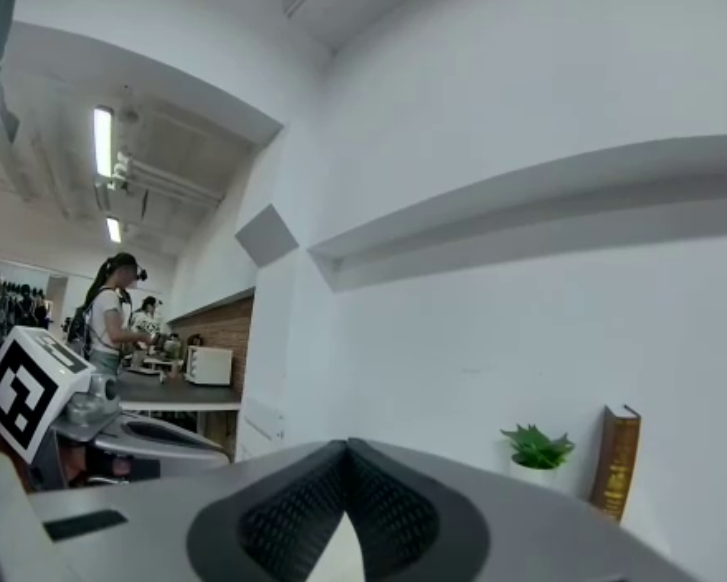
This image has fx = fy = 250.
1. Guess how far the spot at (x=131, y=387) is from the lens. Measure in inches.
40.7 inches
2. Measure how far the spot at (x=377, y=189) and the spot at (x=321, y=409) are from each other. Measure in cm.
82.9 centimeters
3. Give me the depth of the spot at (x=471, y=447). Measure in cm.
54.2 centimeters
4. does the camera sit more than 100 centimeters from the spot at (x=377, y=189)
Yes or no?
No
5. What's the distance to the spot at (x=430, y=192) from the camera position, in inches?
25.2 inches
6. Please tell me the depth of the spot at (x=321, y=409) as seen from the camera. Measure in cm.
90.6 centimeters
